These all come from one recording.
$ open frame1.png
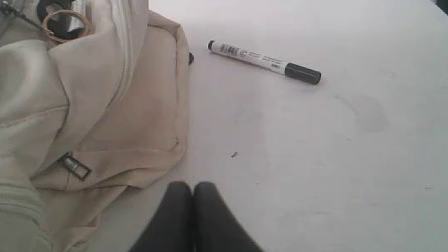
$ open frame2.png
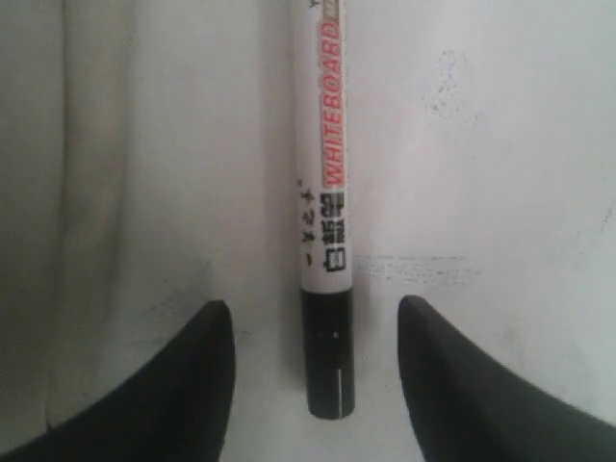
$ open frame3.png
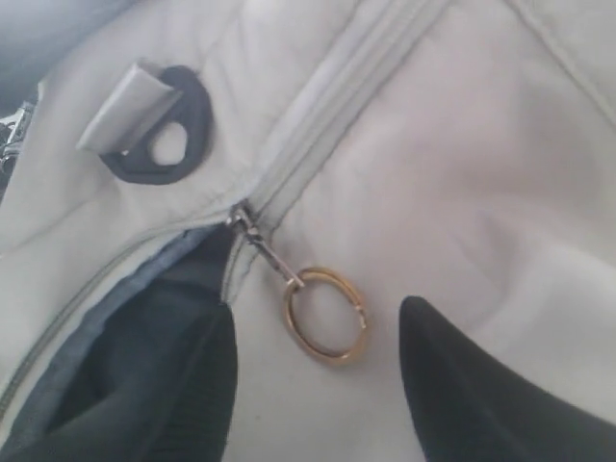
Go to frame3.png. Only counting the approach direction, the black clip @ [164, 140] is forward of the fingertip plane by 6.0 cm.
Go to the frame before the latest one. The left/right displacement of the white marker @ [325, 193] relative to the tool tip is 0.4 cm right.
